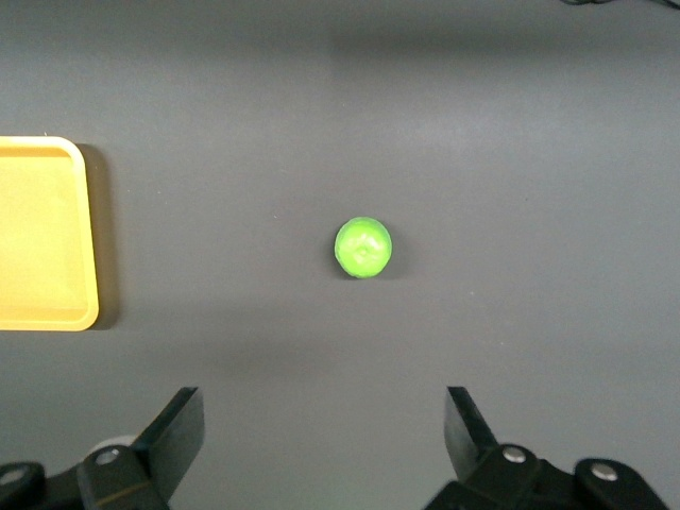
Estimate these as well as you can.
Q1. Quick one: depth of the surface at (469, 298) (centimetres)?
A1. 56.8 cm.

Q2. How far apart are the surface at (325, 72) and the surface at (198, 159) in real space, point to point (centimetres)?
A2. 20.3 cm.

Q3. How distant is the surface at (556, 275) from the surface at (220, 478) (centimetres)?
A3. 57.6 cm.

Q4. So is the surface at (556, 275) further from the camera than 30 cm, would you say? Return a boolean.
A4. True

Q5. Is it more than 96 cm from the camera to the surface at (220, 478)? Return a boolean.
A5. False

